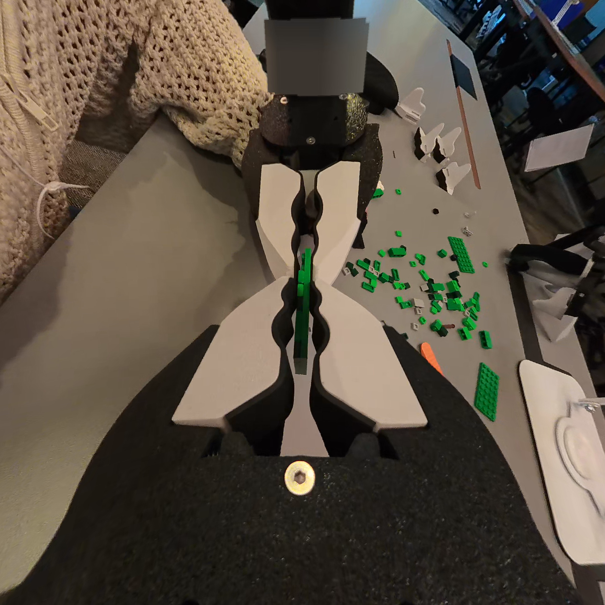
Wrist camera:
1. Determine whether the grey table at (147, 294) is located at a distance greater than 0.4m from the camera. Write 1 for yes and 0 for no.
0
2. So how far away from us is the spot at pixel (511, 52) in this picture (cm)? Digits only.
293.8
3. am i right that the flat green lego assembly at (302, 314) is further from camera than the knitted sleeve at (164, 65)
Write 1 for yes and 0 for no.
0
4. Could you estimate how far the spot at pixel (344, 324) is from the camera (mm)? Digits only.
95
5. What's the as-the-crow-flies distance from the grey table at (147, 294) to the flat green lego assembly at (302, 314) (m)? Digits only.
0.139
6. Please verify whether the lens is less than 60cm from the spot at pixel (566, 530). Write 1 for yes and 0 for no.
1
